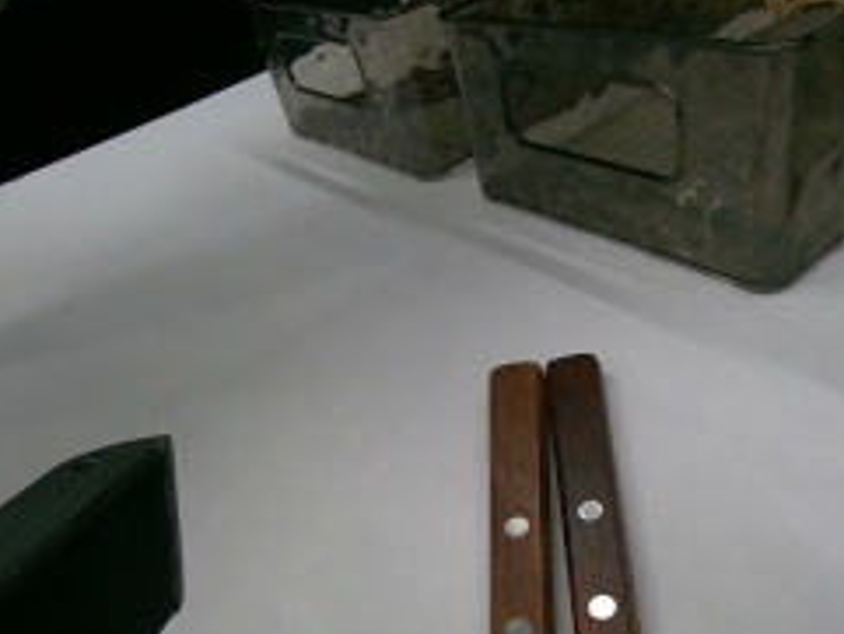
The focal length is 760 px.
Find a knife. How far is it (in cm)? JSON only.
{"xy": [523, 628], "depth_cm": 16.0}
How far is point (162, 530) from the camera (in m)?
0.086
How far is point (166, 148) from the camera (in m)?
0.495
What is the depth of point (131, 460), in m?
0.083
